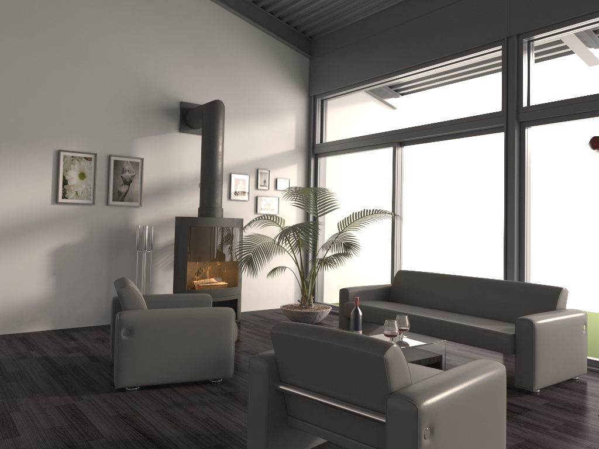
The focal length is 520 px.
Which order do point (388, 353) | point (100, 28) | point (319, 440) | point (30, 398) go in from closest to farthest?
point (388, 353)
point (319, 440)
point (30, 398)
point (100, 28)

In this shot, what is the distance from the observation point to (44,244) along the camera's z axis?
5.49 m

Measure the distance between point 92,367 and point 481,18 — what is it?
493 cm

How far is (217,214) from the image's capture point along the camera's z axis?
19.6 ft

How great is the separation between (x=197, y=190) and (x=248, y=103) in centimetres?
143

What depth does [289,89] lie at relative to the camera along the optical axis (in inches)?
294

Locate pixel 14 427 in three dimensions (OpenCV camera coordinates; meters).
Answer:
(-1.60, 1.25, 2.90)

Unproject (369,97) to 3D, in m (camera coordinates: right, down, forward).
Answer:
(1.15, -1.74, 8.43)

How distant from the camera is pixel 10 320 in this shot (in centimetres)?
528

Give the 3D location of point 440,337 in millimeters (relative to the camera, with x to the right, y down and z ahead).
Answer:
(1149, 1084, 4235)

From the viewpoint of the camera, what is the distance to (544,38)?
4993 millimetres

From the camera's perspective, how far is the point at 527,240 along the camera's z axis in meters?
4.99

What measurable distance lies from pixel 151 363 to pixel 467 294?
9.45 feet

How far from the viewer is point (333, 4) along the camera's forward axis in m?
6.65

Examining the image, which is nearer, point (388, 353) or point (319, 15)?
point (388, 353)

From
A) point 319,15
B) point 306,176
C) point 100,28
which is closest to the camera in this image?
point 100,28

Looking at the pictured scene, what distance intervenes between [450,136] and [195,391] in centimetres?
387

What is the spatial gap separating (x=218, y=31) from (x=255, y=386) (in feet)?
17.7

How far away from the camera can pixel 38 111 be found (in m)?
5.48

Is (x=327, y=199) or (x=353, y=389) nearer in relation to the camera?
(x=353, y=389)

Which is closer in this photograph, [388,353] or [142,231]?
[388,353]

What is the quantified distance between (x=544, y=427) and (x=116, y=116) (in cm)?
515

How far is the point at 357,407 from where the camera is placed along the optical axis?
7.00ft
